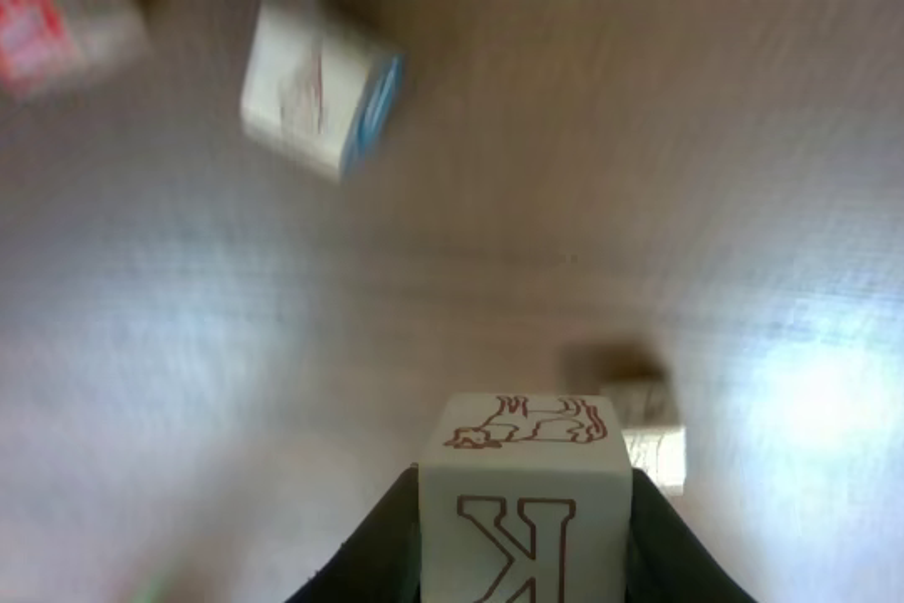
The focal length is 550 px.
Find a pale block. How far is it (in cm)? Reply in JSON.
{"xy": [523, 478], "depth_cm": 7.6}
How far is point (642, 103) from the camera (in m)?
0.167
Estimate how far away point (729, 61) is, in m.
0.159
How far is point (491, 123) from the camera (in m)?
0.176
